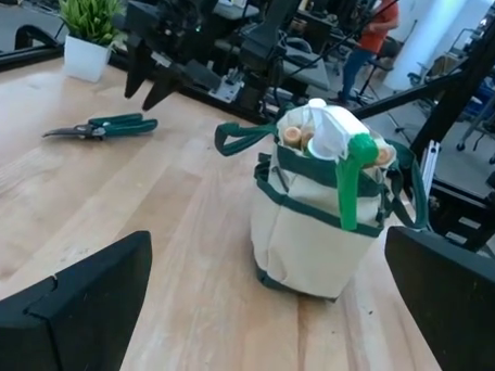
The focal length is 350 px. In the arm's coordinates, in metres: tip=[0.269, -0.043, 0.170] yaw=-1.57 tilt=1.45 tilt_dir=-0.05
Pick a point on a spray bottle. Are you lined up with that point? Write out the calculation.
Spray bottle: pixel (341, 143)
Where the gripper would land if it went straight down: below the picture
Gap right in the picture ≈ 0.064 m
Gap up in the picture ≈ 0.130 m
Picture right, in the arm's axes = (cos(yaw), sin(yaw)) = (cos(-1.57), sin(-1.57)) = (0.001, -1.000)
Picture up, in the arm's axes = (-sin(yaw), cos(yaw)) = (1.000, 0.001)
Move = gap right × picture right + gap up × picture up = 0.064 × (0.001, -1.000) + 0.130 × (1.000, 0.001) = (0.130, -0.064) m
Target = tip + move = (0.269, -0.043) + (0.130, -0.064) = (0.399, -0.107) m
Length of the move = √(0.130² + (-0.064)²) = 0.145 m
Lined up (within 0.02 m)? 0.145 ≥ 0.02, so no
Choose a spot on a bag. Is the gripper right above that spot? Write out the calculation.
Bag: pixel (309, 253)
Where the gripper would land if it went straight down: below the picture
Gap right in the picture ≈ 0.100 m
Gap up in the picture ≈ 0.150 m
Picture right, in the arm's axes = (cos(yaw), sin(yaw)) = (cos(-1.57), sin(-1.57)) = (0.001, -1.000)
Picture up, in the arm's axes = (-sin(yaw), cos(yaw)) = (1.000, 0.001)
Move = gap right × picture right + gap up × picture up = 0.100 × (0.001, -1.000) + 0.150 × (1.000, 0.001) = (0.150, -0.100) m
Target = tip + move = (0.269, -0.043) + (0.150, -0.100) = (0.419, -0.143) m
Length of the move = √(0.150² + (-0.100)²) = 0.180 m
Lined up (within 0.02 m)? 0.180 ≥ 0.02, so no
